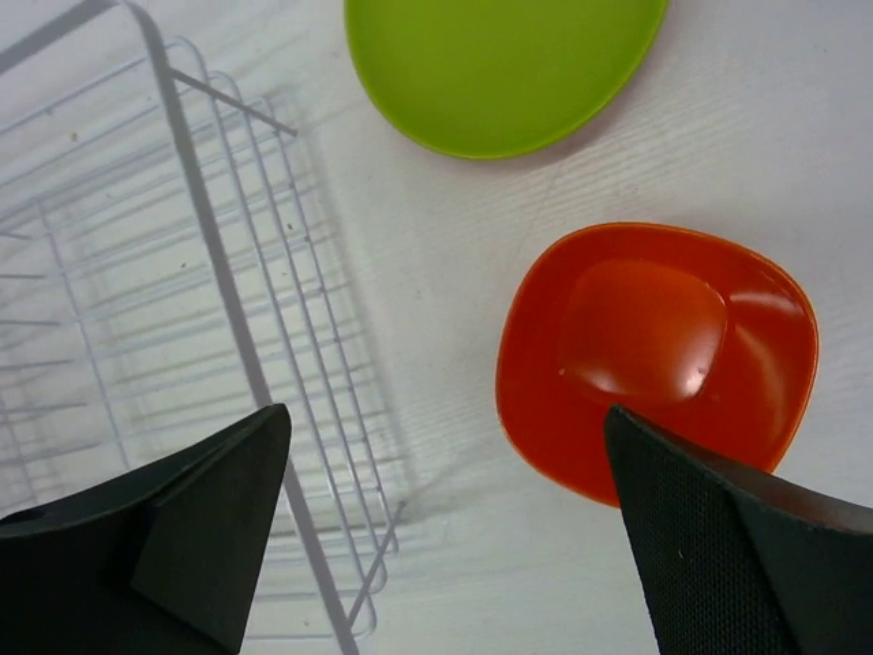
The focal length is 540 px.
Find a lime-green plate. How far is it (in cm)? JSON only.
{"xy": [497, 68], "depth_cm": 25.9}
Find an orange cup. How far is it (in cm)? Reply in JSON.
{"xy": [655, 362], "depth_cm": 26.6}
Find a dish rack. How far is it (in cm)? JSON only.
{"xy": [203, 232], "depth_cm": 20.2}
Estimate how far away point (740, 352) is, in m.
0.242
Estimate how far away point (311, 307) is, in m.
0.327
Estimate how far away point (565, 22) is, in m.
0.246
